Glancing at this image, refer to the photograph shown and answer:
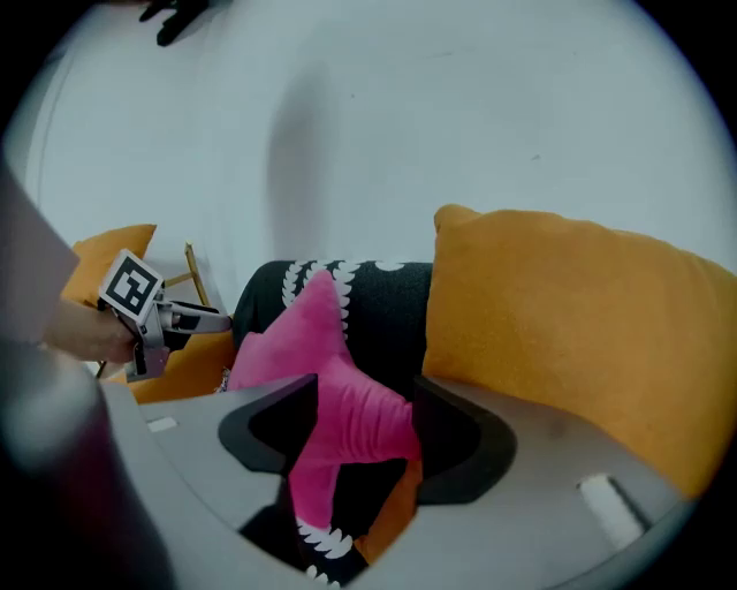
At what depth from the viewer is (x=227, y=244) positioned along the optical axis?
0.585m

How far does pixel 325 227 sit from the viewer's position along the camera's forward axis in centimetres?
30.8

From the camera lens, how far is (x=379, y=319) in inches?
8.58

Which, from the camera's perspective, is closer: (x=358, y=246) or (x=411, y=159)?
(x=411, y=159)

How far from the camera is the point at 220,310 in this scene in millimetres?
710

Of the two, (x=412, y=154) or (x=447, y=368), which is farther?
(x=412, y=154)

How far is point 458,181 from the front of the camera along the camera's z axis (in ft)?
0.572

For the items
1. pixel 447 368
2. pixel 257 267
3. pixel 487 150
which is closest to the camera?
pixel 447 368

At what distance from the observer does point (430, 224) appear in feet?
0.697

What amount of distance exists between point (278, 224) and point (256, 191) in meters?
0.140

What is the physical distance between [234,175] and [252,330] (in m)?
0.504

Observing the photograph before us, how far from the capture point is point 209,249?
0.664m

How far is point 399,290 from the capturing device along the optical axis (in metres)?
0.207

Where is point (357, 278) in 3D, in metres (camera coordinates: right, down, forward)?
(-0.016, -0.020, 0.243)

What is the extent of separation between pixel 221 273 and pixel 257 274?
46.4cm

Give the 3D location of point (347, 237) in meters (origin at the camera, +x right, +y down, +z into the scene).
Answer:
(-0.037, -0.094, 0.291)

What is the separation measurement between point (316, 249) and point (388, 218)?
0.169 metres
